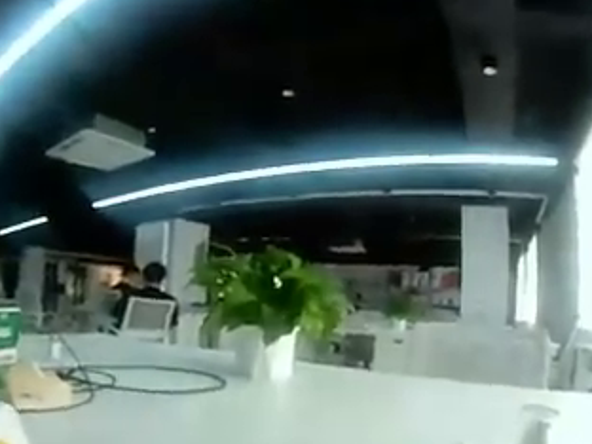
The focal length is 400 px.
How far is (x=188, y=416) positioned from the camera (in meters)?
0.549

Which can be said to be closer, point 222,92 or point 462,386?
point 462,386

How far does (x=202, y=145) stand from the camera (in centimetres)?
383.6

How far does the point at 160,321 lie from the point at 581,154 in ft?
13.923

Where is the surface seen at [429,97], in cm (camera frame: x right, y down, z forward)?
(105.2, -103.6, 301.1)

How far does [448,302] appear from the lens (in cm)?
463.6

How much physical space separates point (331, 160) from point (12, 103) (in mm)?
3006

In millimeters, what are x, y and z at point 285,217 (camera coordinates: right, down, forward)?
(-132, -62, 5249)

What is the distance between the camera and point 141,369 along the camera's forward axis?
916mm

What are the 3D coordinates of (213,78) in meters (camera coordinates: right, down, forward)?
(-0.594, -1.128, 2.932)

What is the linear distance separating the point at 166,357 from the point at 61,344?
324 mm

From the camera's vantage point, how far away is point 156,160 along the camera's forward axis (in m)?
4.050

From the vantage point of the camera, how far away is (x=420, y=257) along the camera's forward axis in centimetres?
486.3

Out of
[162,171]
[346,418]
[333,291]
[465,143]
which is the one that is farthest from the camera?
[162,171]

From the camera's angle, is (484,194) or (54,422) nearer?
(54,422)

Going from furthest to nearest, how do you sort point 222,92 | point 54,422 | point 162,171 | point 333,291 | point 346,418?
point 162,171 > point 222,92 > point 333,291 > point 346,418 > point 54,422

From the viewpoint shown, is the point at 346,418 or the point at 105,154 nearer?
the point at 346,418

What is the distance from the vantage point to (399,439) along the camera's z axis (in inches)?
19.80

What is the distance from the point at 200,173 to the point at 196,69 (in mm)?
1680

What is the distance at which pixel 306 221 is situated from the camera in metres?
5.208

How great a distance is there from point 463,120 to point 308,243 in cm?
256.5

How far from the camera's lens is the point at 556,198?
13.591 ft

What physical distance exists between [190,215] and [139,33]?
3.303m
